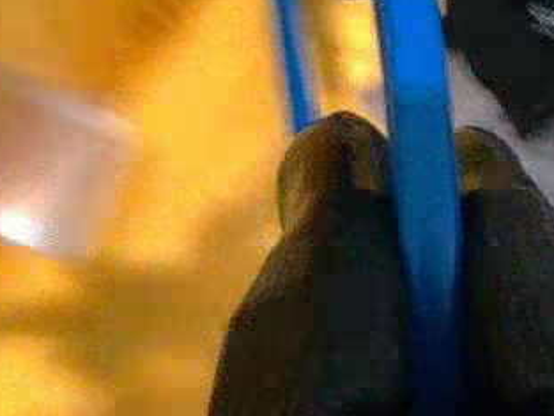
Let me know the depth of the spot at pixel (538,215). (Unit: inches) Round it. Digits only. 3
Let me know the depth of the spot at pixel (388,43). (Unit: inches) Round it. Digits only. 3
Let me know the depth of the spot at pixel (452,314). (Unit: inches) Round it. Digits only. 3
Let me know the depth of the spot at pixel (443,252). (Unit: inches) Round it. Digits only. 3
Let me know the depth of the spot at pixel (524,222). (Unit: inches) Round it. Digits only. 3
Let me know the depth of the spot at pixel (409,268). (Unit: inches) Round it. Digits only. 3
